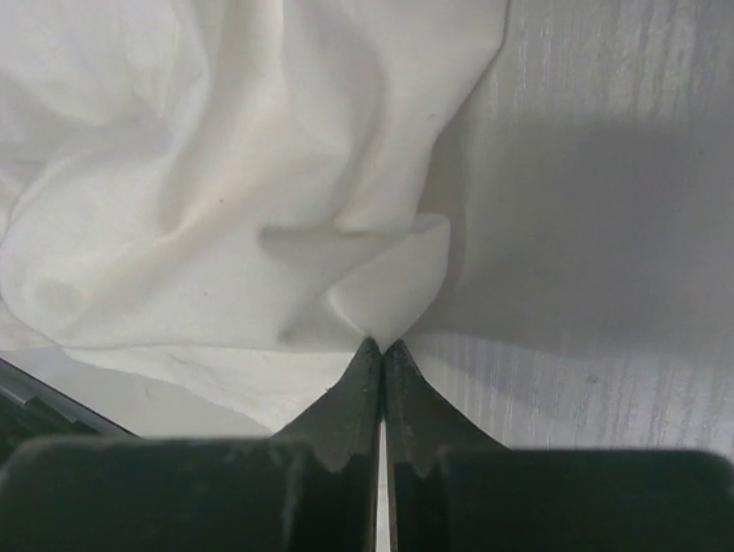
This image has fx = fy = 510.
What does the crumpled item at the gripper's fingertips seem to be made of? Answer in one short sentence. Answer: It seems to be made of soft, thin fabric.
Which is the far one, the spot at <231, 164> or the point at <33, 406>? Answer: The point at <33, 406>
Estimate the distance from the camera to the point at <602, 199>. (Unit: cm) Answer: 10.4 cm
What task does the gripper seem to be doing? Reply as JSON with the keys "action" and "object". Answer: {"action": "gripping or picking up", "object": "white cloth"}
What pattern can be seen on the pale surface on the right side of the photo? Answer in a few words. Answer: Fine streaky lines, like wood grain
